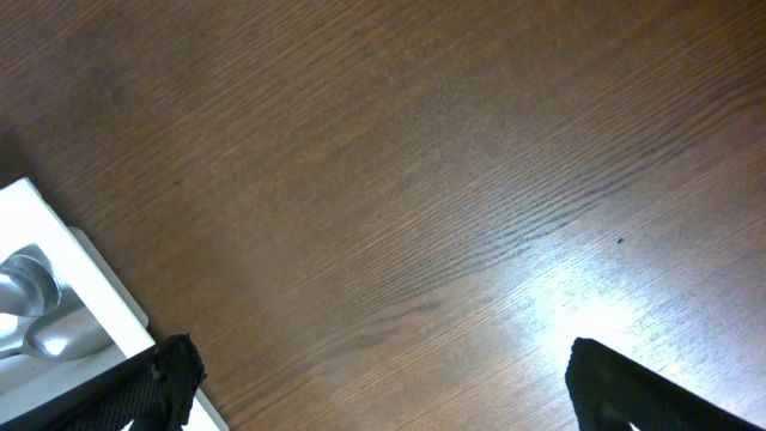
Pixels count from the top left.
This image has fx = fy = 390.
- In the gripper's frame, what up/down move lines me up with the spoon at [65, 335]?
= 104 millimeters down.
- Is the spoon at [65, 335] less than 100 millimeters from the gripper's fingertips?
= No.
